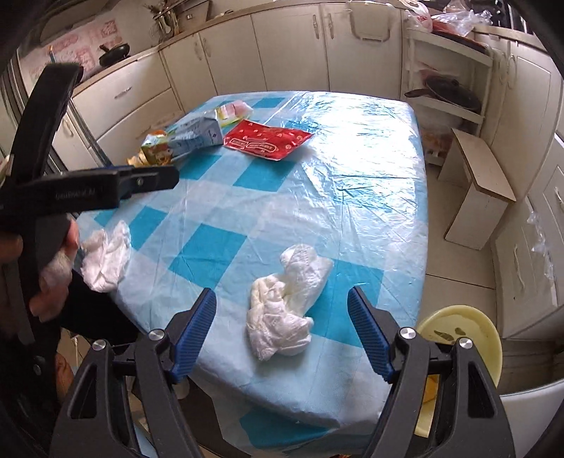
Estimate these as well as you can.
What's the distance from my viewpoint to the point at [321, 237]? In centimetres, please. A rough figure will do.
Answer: 17 cm.
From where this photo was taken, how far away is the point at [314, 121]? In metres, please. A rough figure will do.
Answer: 0.30 m.
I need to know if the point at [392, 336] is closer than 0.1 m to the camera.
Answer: Yes.
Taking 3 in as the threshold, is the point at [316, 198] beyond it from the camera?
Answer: Yes.
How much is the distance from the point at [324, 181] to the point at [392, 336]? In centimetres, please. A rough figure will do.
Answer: 17 cm.
